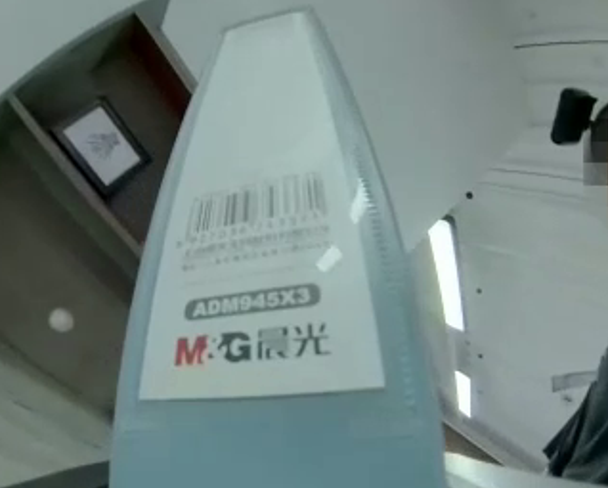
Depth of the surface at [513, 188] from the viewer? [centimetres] 176.7 centimetres from the camera.
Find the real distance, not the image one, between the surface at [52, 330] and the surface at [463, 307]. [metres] Approximately 2.639 metres.
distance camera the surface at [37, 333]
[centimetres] 44.2 centimetres from the camera.
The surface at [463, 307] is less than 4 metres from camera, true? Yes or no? Yes
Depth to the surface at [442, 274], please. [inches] Looks like 85.7 inches.
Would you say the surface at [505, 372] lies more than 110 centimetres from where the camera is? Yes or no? Yes
